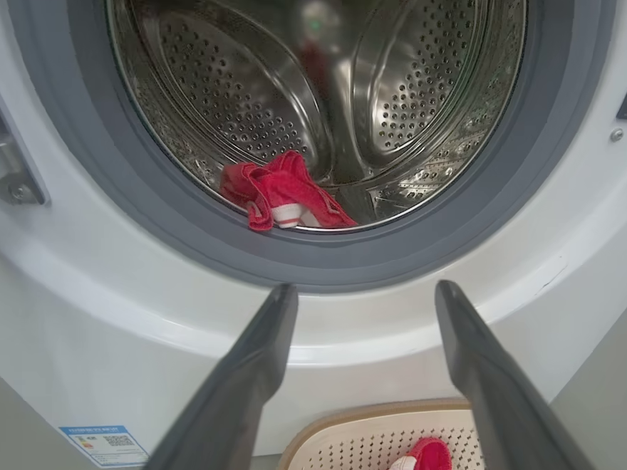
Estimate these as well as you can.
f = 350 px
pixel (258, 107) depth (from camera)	59.2 centimetres
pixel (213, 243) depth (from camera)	28.5 centimetres
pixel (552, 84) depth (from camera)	21.6 centimetres
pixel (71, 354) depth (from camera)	32.3 centimetres
